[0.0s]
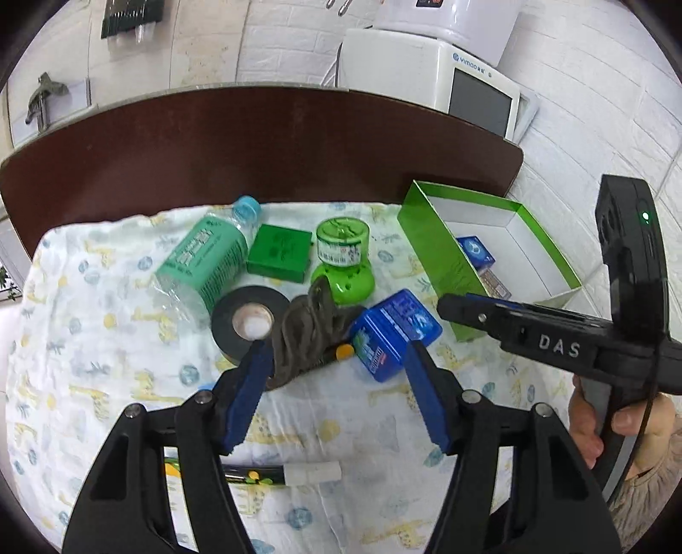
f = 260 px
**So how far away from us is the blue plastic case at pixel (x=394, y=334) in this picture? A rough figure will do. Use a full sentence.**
The blue plastic case at pixel (x=394, y=334) sits 0.19m from the camera.

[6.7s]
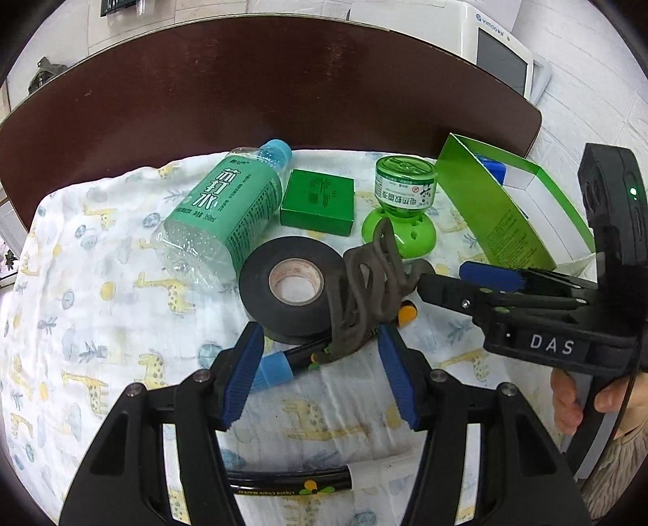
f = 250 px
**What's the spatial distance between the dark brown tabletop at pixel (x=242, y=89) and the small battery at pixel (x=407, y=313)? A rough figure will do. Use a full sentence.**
The direct distance between the dark brown tabletop at pixel (x=242, y=89) and the small battery at pixel (x=407, y=313) works out to 0.23m.

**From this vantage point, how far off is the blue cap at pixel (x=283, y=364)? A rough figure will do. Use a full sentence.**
The blue cap at pixel (x=283, y=364) appears at a camera distance of 0.13m.

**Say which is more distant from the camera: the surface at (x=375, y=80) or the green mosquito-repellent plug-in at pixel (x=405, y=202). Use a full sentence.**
Of the surface at (x=375, y=80) and the green mosquito-repellent plug-in at pixel (x=405, y=202), the one sitting further away is the surface at (x=375, y=80).

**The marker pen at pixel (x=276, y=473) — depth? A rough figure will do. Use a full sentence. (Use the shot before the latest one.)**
The camera is separated from the marker pen at pixel (x=276, y=473) by 0.14m.

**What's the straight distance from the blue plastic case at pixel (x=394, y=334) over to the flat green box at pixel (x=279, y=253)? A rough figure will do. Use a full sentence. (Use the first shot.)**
Measured point to point, the blue plastic case at pixel (x=394, y=334) and the flat green box at pixel (x=279, y=253) are 0.14m apart.

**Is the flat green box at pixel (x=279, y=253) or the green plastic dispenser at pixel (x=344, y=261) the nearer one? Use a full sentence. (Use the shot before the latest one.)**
Between the flat green box at pixel (x=279, y=253) and the green plastic dispenser at pixel (x=344, y=261), the one closer to the camera is the green plastic dispenser.

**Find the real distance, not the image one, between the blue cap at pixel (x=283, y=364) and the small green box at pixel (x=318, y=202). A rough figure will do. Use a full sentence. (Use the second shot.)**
A straight line from the blue cap at pixel (x=283, y=364) to the small green box at pixel (x=318, y=202) would be 0.13m long.

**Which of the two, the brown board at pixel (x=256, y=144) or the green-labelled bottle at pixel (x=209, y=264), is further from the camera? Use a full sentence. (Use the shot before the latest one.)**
Checking the brown board at pixel (x=256, y=144) against the green-labelled bottle at pixel (x=209, y=264), the farther from the camera turns out to be the brown board.

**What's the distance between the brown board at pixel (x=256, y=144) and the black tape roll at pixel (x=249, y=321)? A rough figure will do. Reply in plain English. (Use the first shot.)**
Straight-line distance, the brown board at pixel (x=256, y=144) to the black tape roll at pixel (x=249, y=321): 0.18m.

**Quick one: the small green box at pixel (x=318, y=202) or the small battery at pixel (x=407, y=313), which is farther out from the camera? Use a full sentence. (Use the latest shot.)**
Between the small green box at pixel (x=318, y=202) and the small battery at pixel (x=407, y=313), the one that lies farther from the camera is the small green box.

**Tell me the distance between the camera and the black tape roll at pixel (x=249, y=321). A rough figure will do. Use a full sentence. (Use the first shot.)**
Along the camera's viewing axis, the black tape roll at pixel (x=249, y=321) is 0.21m out.

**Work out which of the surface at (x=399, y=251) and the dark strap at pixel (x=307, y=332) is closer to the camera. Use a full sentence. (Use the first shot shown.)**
The surface at (x=399, y=251) and the dark strap at pixel (x=307, y=332) differ in depth, and the closer of them is the dark strap at pixel (x=307, y=332).

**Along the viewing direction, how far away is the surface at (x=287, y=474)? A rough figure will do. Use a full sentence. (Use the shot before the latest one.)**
Judging by eye, the surface at (x=287, y=474) is 0.14m from the camera.

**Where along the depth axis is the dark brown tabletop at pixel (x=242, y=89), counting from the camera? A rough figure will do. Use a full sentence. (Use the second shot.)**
Along the camera's viewing axis, the dark brown tabletop at pixel (x=242, y=89) is 0.17m out.

